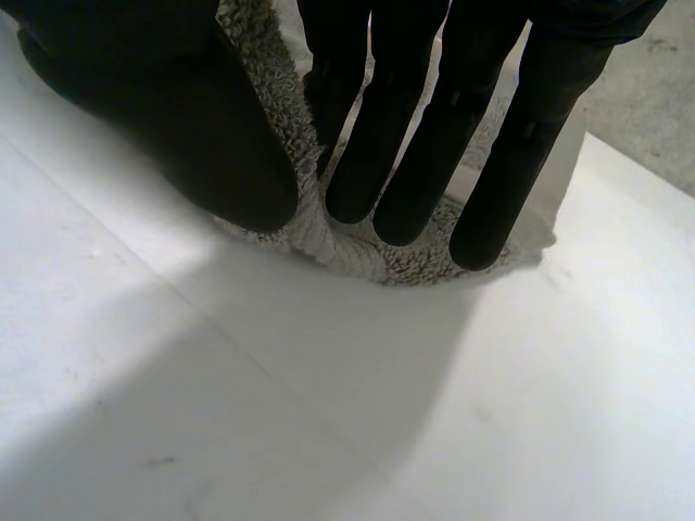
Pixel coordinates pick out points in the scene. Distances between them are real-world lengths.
- Compute the norm of the vector from the spot at column 618, row 255 to the spot at column 298, row 246.
- Approximately 0.22 meters.
- What distance separates the spot at column 603, row 139 from the camera?
- Approximately 0.52 meters.
- From the viewpoint of this shot, is the spot at column 664, row 220 under 0.5 meters away? (Y/N)
- Y.
- Give me the range from the camera to the spot at column 618, row 255.
- Approximately 0.27 meters.
- Tell me the distance from the viewpoint to the spot at column 592, row 127.
- Approximately 0.52 meters.
